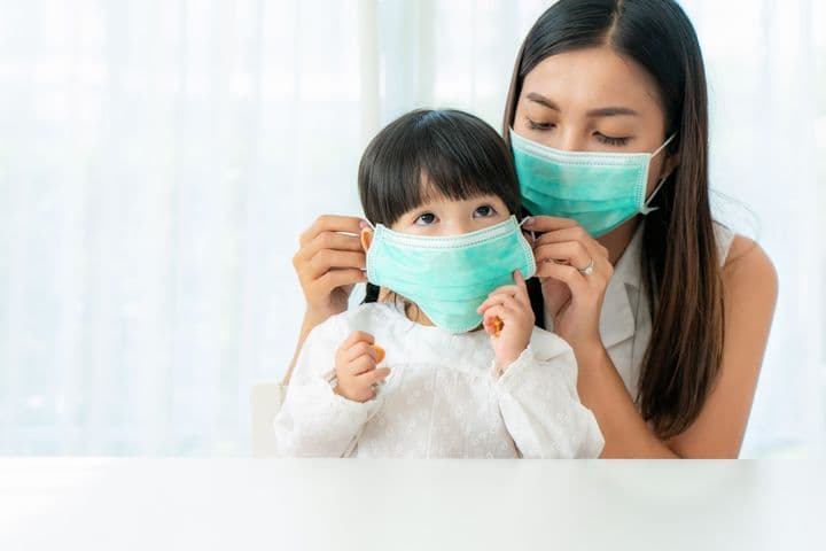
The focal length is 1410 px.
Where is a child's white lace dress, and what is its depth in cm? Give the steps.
Position in the image: (435, 397)
Edge pixels: (288, 388), (593, 416)
Apparent size = √((593 − 288)² + (416 − 388)²) = 306 px
Physical size ≈ 28.8 cm
Depth = focal length × physical size / apparent size = 1410 × 28.8 / 306 = 132.7 cm
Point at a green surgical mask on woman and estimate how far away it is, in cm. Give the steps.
Position in the image: (583, 184)
Edge pixels: (516, 172), (654, 194)
Apparent size = √((654 − 516)² + (194 − 172)²) = 140 px
Physical size ≈ 14.8 cm
Depth = focal length × physical size / apparent size = 1410 × 14.8 / 140 = 149.1 cm
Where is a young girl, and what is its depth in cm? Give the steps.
Position in the image: (439, 317)
Edge pixels: (433, 455), (446, 110)
Apparent size = √((446 − 433)² + (455 − 110)²) = 345 px
Physical size ≈ 32.6 cm
Depth = focal length × physical size / apparent size = 1410 × 32.6 / 345 = 133.2 cm
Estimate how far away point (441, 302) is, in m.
1.343
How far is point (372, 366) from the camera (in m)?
1.260
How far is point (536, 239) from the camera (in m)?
1.412
